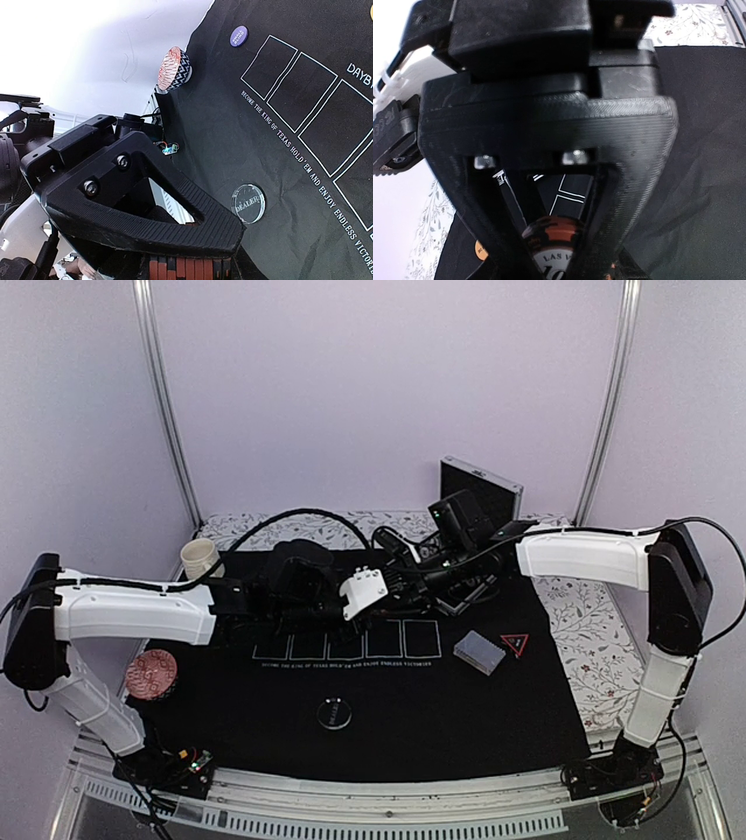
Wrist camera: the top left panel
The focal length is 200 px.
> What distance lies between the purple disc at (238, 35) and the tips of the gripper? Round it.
37 centimeters.
